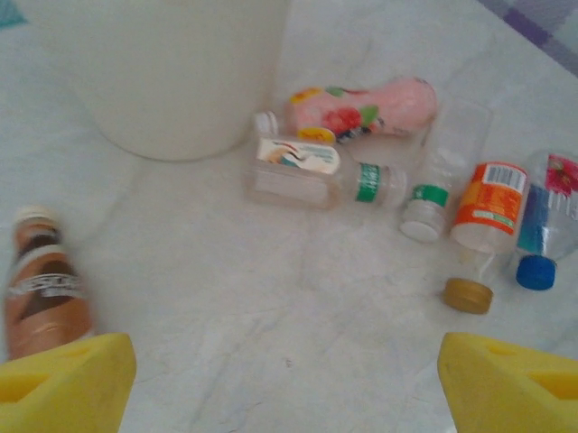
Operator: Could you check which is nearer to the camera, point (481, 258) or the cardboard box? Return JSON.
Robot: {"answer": null}
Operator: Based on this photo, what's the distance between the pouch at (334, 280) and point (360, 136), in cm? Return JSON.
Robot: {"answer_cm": null}
Operator: Give the depth of point (88, 390) relative to the camera. [cm] Return JSON.
Robot: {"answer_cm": 7.3}
